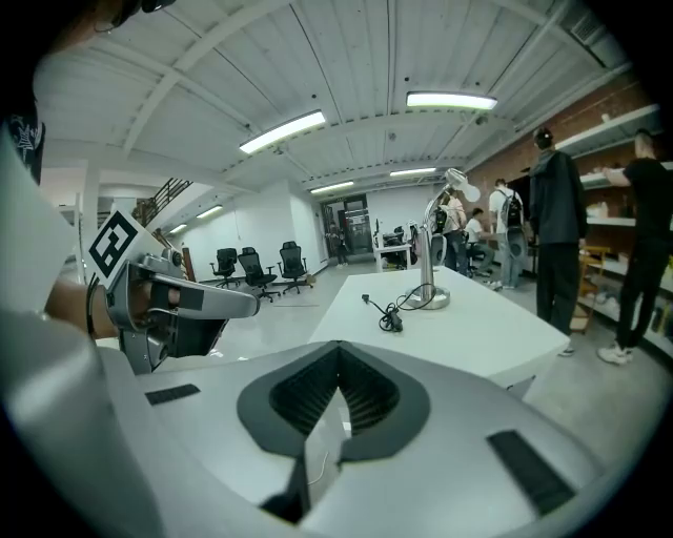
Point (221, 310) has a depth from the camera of 122 millimetres.
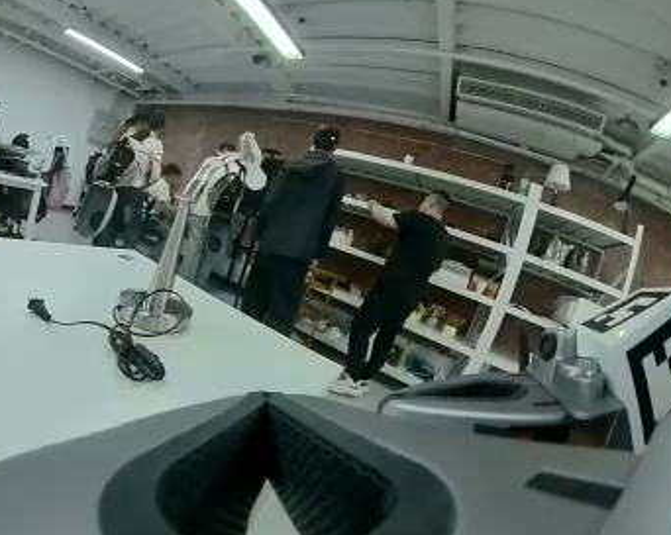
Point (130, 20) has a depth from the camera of 2268 millimetres.
